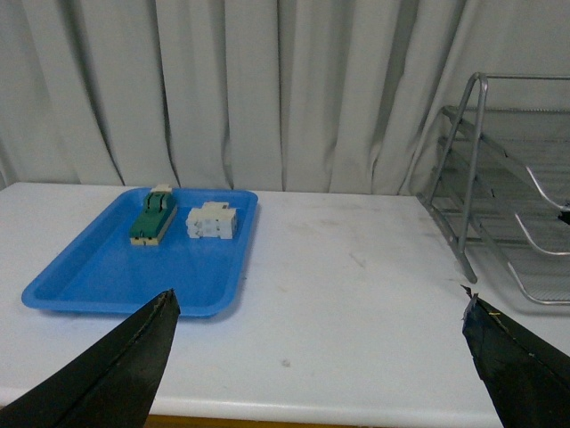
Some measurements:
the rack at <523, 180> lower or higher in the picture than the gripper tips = higher
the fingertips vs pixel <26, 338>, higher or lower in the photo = higher
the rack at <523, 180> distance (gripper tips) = 40.4 cm
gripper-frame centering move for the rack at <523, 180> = right 26.3 cm; down 9.3 cm
